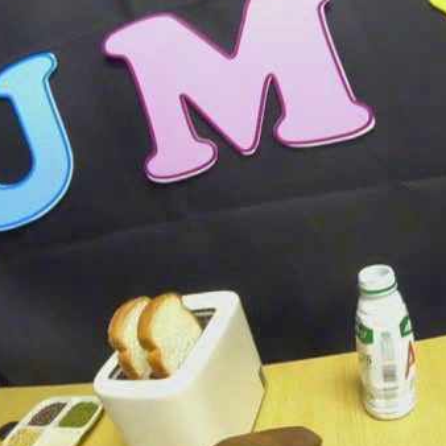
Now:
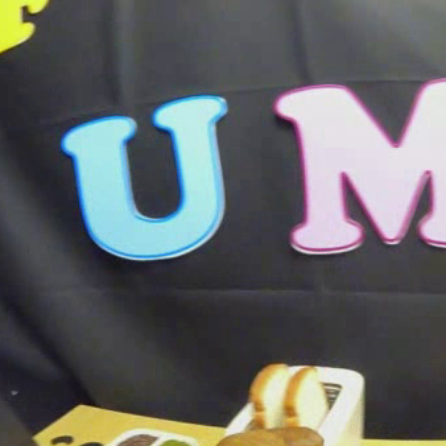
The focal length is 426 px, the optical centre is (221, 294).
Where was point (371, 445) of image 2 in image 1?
[274, 370]
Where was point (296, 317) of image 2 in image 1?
[169, 251]
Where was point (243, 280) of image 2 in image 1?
[110, 225]
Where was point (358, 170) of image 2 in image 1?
[197, 89]
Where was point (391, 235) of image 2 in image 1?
[246, 145]
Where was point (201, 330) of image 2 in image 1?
[82, 285]
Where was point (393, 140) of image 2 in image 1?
[228, 52]
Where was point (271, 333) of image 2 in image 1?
[148, 272]
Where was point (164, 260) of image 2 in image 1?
[30, 223]
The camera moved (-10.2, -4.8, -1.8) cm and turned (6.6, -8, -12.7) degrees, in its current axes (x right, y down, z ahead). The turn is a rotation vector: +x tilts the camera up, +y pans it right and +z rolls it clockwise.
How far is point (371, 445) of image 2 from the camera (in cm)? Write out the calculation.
Same point in image 1: (274, 370)
Lens distortion: too large to triangulate
Depth ≈ 61.2 cm
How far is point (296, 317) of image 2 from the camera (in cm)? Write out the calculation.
Same point in image 1: (169, 251)
Lens distortion: too large to triangulate
Depth ≈ 70.3 cm
